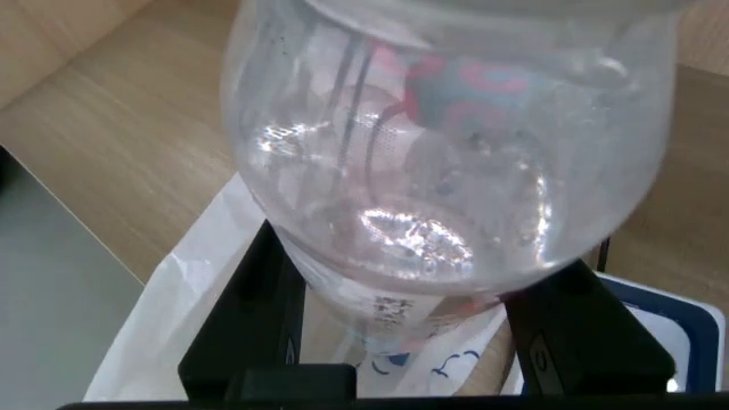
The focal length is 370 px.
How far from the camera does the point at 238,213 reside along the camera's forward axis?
0.643 feet

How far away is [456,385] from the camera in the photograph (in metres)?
0.218

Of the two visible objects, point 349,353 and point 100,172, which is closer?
point 349,353

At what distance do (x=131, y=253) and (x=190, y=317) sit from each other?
0.225 meters

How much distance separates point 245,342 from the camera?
70mm

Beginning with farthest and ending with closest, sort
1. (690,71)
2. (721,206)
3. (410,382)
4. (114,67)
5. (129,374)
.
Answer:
(114,67) > (690,71) > (721,206) > (410,382) > (129,374)

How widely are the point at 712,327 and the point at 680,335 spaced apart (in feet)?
0.049

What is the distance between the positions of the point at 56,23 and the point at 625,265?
2.386 ft

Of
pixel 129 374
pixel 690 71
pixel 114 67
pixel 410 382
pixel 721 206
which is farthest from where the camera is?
pixel 114 67

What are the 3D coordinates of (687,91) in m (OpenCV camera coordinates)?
(0.311, -0.105, 0.354)

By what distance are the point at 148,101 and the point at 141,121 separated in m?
0.034

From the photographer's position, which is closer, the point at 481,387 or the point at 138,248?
the point at 481,387

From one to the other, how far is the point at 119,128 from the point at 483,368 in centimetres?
48.0

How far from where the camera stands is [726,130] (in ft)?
1.065

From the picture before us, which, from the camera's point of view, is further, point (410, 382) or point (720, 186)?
point (720, 186)

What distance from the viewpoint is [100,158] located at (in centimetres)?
43.2

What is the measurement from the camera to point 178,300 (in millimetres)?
176

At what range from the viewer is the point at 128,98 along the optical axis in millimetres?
486

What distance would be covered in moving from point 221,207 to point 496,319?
0.182 meters

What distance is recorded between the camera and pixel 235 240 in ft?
0.618

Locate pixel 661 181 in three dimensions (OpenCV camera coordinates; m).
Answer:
(0.251, -0.017, 0.310)

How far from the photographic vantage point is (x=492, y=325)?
0.774 feet

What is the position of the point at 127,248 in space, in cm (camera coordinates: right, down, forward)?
(-22.7, 4.6, 35.7)
